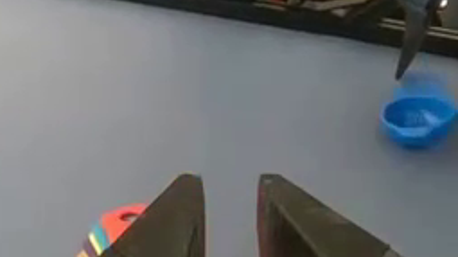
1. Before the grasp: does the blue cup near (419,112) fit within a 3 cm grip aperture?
no
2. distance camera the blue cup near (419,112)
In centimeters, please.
46.4 cm
